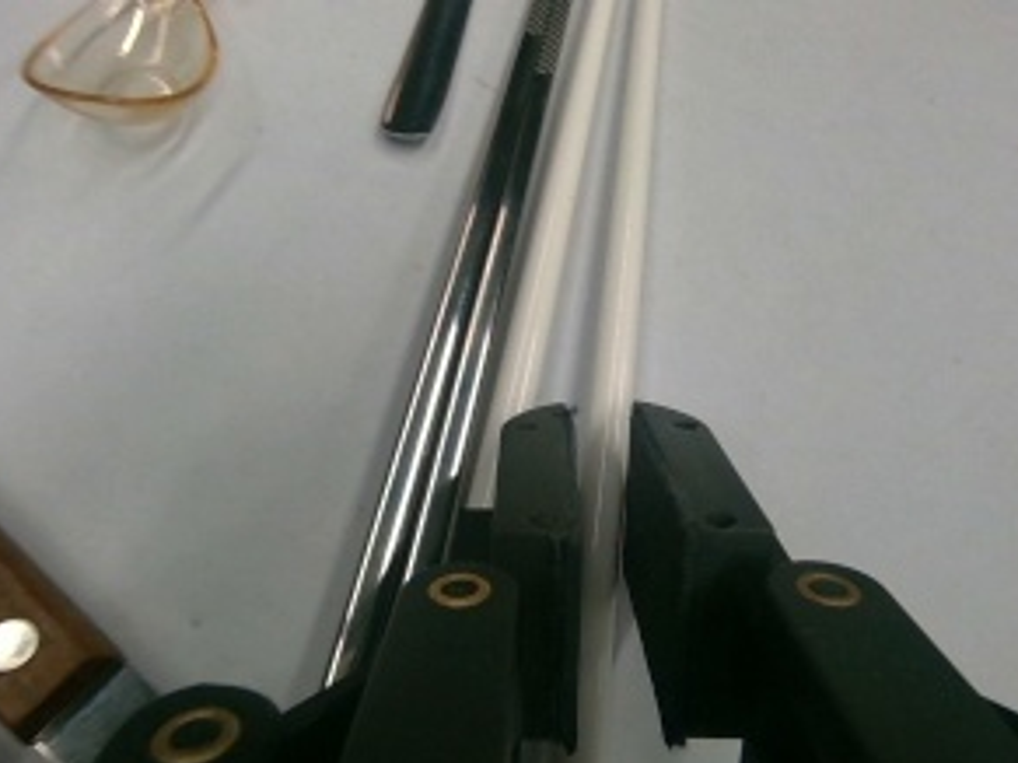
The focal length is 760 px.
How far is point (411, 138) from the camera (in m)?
0.14
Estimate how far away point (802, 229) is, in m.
0.14
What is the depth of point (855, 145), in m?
0.15
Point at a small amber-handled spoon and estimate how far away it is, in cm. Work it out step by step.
Position in the image: (124, 61)
Opposite edges: (26, 61), (215, 61)
Span in the image = 215 - 26 = 189 px
Real span ~ 3.3 cm
Distance = focal length * real span / span in the image = 760 * 3.3 / 189 = 13.3 cm
